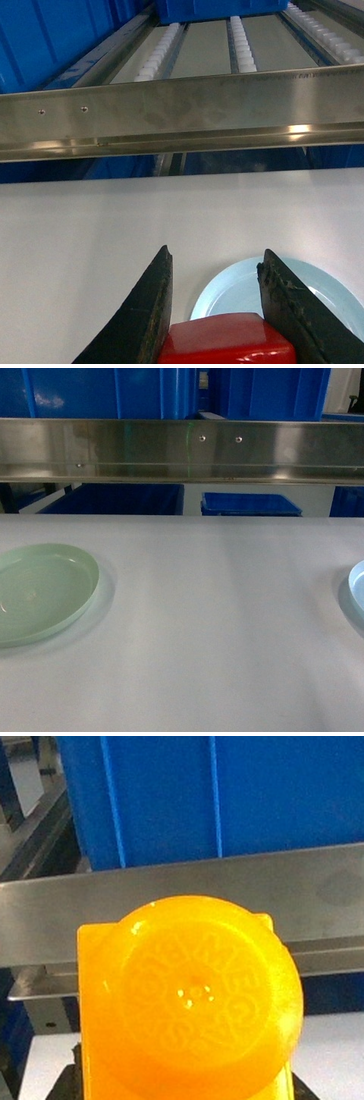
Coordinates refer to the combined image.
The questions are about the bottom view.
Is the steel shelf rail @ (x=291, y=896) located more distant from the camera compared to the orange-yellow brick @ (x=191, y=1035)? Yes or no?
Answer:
Yes
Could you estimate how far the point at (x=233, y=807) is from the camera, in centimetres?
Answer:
Approximately 37.3 centimetres.
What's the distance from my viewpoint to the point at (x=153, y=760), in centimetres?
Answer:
The depth is 35.7 centimetres.
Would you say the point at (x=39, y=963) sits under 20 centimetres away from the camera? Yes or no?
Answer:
No
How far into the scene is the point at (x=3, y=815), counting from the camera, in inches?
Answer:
Maybe 19.5 inches.
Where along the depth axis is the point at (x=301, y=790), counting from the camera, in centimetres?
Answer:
I'd say 36.9 centimetres.
